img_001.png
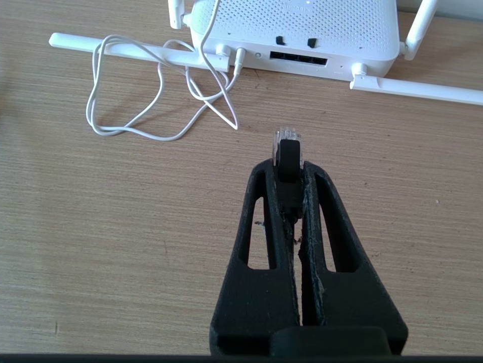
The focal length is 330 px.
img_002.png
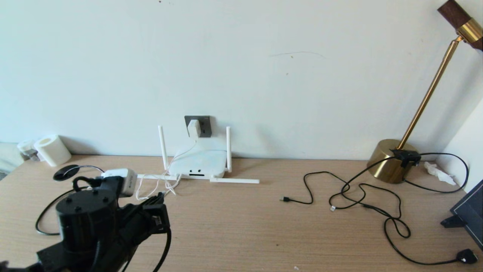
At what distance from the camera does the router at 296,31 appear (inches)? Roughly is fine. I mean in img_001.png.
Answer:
12 inches
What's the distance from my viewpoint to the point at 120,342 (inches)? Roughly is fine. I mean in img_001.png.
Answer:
9 inches
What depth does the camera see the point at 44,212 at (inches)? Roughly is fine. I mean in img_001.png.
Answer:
11 inches
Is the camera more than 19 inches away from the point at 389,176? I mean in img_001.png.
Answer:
No
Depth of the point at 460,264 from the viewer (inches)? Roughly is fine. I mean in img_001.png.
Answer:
11 inches
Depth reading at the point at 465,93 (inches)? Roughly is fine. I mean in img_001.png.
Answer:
12 inches
